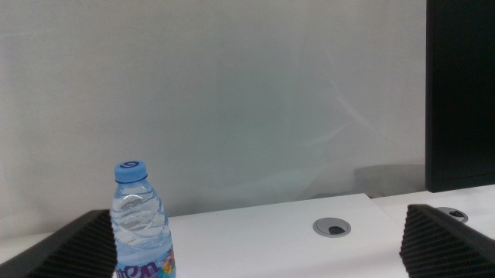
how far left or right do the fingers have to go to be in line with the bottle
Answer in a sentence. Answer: For the fingers to line up with the bottle, the hand should shift 4.4 inches to the left.
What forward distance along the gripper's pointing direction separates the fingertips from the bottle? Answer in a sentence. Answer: The fingertips would draw even with the bottle after a forward move of 7.6 inches.
